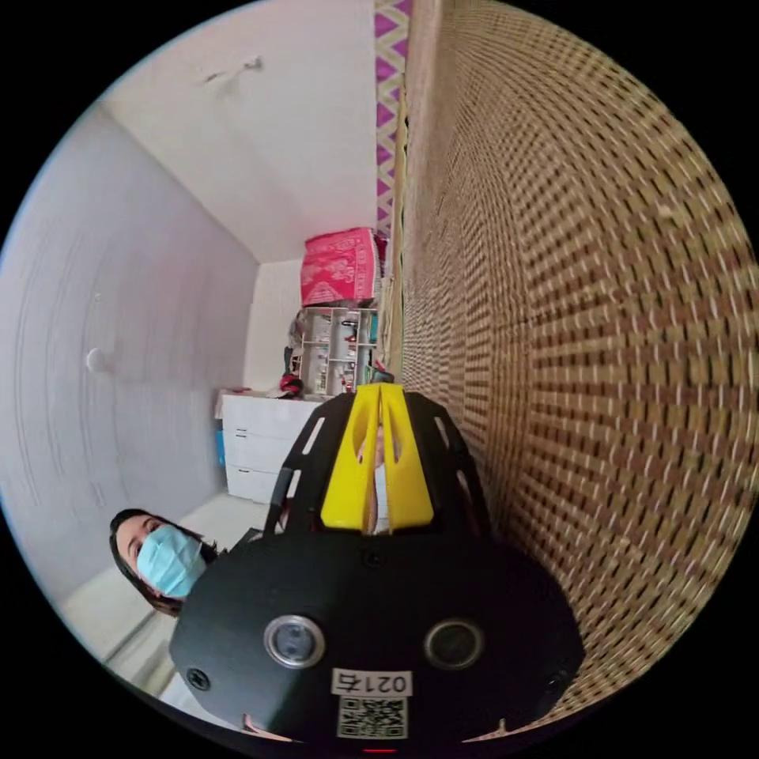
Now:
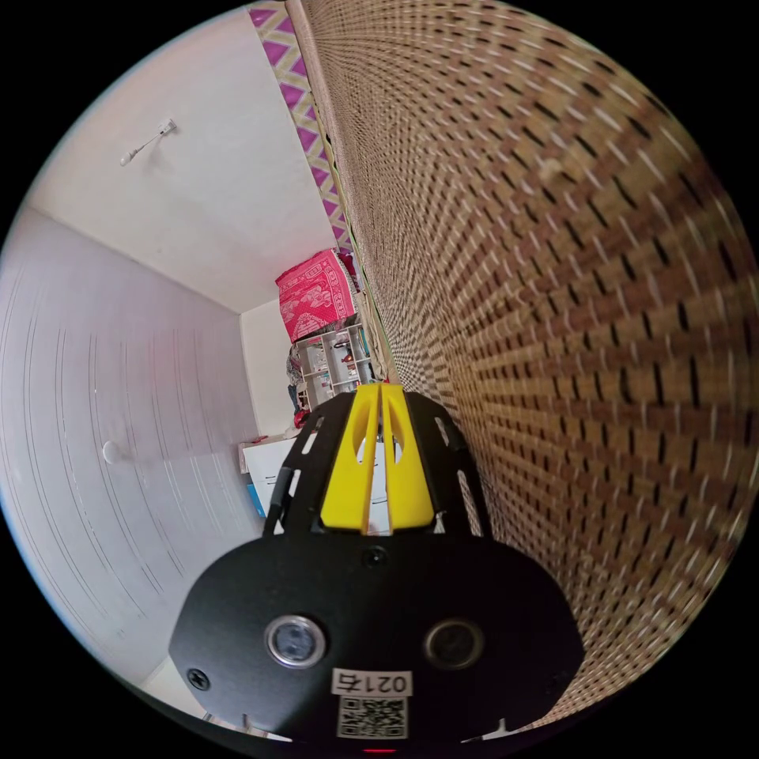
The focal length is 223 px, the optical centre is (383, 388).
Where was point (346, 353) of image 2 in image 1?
[351, 333]
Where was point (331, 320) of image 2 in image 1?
[347, 297]
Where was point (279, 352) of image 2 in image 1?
[287, 311]
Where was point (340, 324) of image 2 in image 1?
[354, 303]
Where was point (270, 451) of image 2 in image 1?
[250, 405]
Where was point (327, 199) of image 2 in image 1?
[382, 180]
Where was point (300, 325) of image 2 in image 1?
[315, 291]
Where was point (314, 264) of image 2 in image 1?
[348, 237]
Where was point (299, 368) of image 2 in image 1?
[301, 332]
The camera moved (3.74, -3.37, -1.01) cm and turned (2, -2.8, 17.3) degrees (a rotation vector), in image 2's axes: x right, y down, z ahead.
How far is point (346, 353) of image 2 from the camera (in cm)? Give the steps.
In image 1: (351, 333)
Lens distortion: small
Without the rotation = (351, 333) rotated by (-2, 2.8, -17.3) degrees = (349, 352)
Disparity in x = 349 - 346 = 3 px, too small to triangulate
Estimated depth ≈ 328.8 cm
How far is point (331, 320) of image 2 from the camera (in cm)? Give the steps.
In image 1: (347, 297)
Lens distortion: small
Without the rotation = (347, 297) rotated by (-2, 2.8, -17.3) degrees = (335, 319)
Disparity in x = 335 - 331 = 4 px, too small to triangulate
Estimated depth ≈ 284.6 cm
